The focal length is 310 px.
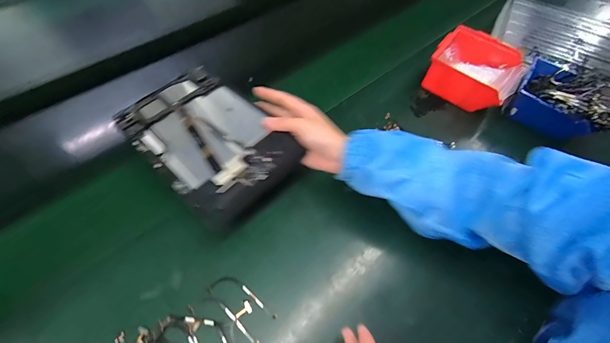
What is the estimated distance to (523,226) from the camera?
31.2cm

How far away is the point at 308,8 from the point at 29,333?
1191mm

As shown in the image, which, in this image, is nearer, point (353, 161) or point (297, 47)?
point (353, 161)

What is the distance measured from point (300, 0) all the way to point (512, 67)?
2.831 ft

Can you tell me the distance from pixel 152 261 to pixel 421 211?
321mm

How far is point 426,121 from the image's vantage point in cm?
51.9

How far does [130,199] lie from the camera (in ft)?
1.306

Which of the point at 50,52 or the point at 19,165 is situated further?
the point at 50,52

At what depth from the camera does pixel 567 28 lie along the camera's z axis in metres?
0.569

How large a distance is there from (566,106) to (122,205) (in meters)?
0.639

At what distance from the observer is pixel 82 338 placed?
320mm

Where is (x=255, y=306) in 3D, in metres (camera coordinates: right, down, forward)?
(-0.056, 0.153, 0.347)

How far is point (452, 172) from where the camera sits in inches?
13.12

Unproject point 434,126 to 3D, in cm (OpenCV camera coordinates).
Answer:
(21.9, -7.6, 51.8)

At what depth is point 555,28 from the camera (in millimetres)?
566

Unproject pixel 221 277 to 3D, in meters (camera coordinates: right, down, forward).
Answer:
(-0.098, 0.124, 0.360)

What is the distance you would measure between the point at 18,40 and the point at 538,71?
106.0 cm

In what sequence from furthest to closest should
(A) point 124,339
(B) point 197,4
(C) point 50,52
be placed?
(B) point 197,4 → (C) point 50,52 → (A) point 124,339

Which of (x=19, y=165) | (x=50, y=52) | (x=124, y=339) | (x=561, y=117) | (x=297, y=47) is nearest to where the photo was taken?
(x=124, y=339)

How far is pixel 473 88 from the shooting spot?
0.488 metres

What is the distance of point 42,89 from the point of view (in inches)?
21.78

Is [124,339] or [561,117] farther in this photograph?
[561,117]

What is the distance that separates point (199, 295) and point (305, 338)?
12.9cm
